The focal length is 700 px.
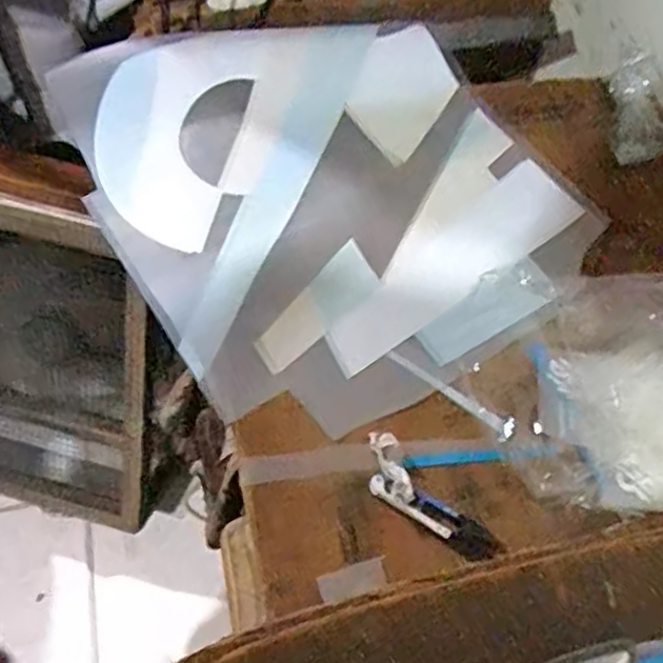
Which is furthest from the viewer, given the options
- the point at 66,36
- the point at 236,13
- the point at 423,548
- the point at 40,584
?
the point at 66,36

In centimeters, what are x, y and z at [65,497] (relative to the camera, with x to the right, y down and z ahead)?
(-49.0, 30.6, 128.9)

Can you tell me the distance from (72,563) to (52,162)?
0.747 metres

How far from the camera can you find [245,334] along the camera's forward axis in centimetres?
67.4

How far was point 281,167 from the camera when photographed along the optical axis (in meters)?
0.799

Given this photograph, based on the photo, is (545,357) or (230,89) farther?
(230,89)

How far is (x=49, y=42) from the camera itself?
1.711 m

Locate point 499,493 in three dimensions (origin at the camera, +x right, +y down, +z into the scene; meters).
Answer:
(0.150, 0.144, 0.623)

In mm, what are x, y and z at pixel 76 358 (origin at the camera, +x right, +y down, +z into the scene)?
(-513, 54, 1403)

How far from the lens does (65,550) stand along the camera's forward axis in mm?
1342

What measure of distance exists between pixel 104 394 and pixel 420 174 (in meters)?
0.931

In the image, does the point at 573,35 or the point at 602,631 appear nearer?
the point at 602,631

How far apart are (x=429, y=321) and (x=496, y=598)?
27.6 centimetres

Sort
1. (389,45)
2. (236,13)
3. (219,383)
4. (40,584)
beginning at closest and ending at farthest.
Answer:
(219,383) < (389,45) < (236,13) < (40,584)

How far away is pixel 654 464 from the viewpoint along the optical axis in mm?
639

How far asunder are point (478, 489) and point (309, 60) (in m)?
0.551

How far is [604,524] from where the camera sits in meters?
0.596

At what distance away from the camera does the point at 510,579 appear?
1.797 feet

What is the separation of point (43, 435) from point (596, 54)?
1.251m

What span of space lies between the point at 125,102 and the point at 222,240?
0.774ft

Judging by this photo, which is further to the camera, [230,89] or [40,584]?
[40,584]

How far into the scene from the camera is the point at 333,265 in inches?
28.67

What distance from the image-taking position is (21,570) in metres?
1.335
